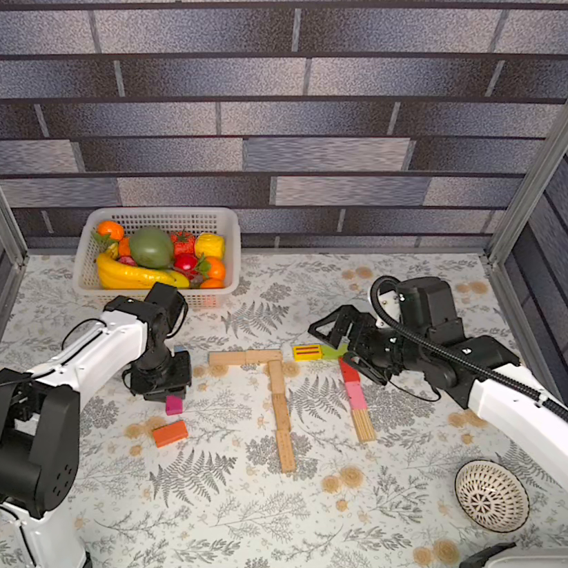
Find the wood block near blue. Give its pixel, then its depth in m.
(276, 369), 1.017 m
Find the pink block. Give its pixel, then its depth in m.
(357, 399), 0.974 m
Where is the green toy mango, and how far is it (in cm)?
(152, 248), 110.3 cm
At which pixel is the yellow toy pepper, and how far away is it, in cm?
(212, 245), 116.0 cm
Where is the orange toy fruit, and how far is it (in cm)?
(113, 228), 114.9 cm
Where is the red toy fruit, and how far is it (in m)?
(186, 244), 1.165 m
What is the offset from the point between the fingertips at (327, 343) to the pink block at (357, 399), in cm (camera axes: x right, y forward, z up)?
8.7, 15.5, -12.4
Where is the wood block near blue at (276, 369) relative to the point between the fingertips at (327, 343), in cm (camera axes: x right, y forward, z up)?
-6.6, 19.9, -7.2
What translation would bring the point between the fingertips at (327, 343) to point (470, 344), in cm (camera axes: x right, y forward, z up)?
12.9, -22.1, 1.9
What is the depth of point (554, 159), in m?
1.046
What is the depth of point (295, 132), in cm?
104.1
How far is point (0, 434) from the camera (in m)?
0.495
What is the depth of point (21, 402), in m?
0.532
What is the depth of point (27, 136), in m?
1.030
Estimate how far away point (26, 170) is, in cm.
109.3
